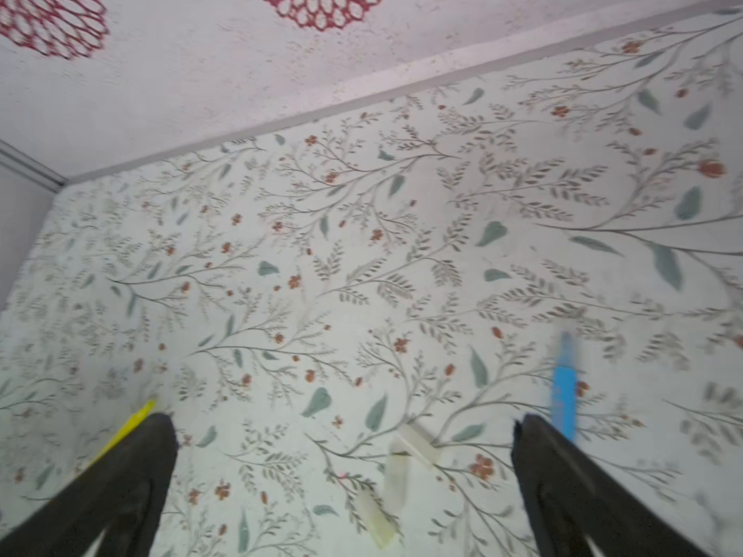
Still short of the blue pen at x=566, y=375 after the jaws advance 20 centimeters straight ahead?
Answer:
No.
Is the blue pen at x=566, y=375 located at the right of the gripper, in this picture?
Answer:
Yes.
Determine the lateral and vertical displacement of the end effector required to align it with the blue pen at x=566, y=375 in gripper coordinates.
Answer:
Right: 16.4 centimeters; down: 11.8 centimeters.
